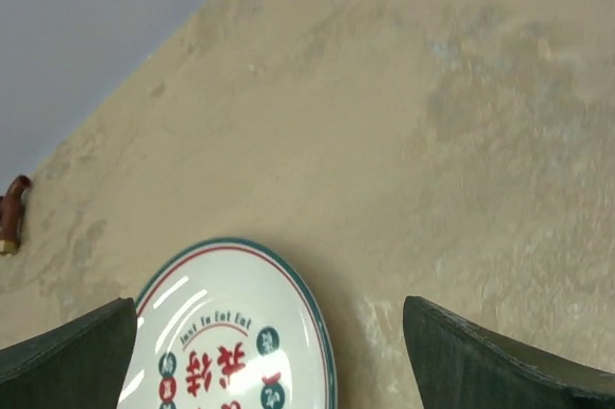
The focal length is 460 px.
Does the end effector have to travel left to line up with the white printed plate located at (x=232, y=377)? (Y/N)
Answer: Y
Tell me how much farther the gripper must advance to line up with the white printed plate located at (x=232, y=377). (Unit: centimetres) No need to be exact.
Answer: 6
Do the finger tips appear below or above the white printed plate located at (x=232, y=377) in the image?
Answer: above
